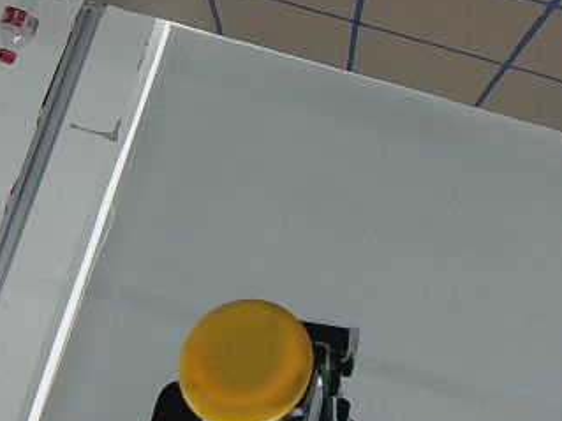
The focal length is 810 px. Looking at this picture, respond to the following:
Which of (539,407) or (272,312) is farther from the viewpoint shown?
(539,407)

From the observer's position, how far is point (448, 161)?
2443mm

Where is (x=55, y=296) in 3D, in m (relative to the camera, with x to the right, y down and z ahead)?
(-0.649, 0.247, 2.479)

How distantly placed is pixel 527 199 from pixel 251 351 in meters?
2.223

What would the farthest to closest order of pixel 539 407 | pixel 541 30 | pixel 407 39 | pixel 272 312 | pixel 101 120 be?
pixel 101 120, pixel 539 407, pixel 407 39, pixel 541 30, pixel 272 312

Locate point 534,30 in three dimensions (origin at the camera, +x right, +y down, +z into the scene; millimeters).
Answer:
(346, -245, 1072)

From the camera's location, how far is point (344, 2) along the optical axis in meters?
1.165

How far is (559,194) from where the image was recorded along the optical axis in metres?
2.406

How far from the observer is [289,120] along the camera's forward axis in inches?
97.98

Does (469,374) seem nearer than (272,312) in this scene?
No

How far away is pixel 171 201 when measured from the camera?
2490 millimetres

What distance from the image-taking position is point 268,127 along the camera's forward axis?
8.174 ft

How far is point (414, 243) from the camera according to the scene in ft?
7.958

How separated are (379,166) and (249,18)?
3.856ft

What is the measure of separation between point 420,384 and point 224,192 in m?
0.809

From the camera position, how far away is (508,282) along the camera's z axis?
2.394m

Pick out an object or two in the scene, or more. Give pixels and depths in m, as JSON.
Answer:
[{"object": "cap", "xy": [249, 365], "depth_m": 0.324}]

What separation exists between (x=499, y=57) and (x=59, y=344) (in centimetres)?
170.4
